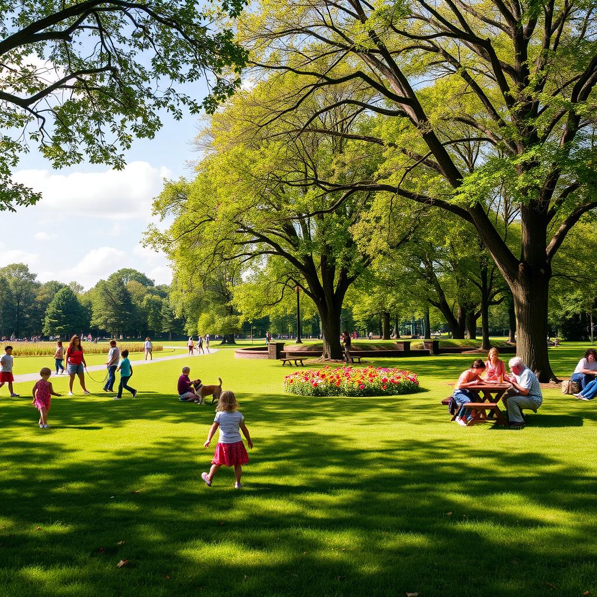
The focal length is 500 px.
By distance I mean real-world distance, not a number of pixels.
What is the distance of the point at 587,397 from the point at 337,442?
26.6 feet

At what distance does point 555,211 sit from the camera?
14922 millimetres

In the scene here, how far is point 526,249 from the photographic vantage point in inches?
610

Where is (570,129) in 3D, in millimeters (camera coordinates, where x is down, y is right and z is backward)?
(-4550, 7306, -13438)

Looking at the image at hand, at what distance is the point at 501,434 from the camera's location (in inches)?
347

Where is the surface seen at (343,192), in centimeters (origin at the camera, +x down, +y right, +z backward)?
(-503, 212, -2378)

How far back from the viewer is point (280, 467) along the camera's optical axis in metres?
6.88

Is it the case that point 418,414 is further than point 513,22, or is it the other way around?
point 513,22

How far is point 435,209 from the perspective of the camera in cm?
2002

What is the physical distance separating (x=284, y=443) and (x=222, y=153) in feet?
51.1

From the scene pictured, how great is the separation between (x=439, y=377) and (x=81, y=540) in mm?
17045

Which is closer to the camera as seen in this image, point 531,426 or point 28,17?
point 531,426

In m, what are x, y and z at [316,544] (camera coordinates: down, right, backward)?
(2.14, 0.15, -4.35)

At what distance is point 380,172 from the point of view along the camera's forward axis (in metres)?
17.4

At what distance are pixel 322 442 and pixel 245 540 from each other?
399cm

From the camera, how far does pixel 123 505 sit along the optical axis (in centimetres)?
539

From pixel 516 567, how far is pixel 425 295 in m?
38.3

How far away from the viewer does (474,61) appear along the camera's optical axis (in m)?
16.7

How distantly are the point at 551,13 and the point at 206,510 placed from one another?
50.5 ft

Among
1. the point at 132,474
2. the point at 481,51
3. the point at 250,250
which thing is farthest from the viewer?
the point at 250,250

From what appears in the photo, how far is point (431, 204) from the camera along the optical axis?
16.7 metres

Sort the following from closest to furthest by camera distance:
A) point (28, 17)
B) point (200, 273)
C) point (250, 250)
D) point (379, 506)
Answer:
1. point (379, 506)
2. point (28, 17)
3. point (200, 273)
4. point (250, 250)

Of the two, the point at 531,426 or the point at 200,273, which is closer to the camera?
the point at 531,426
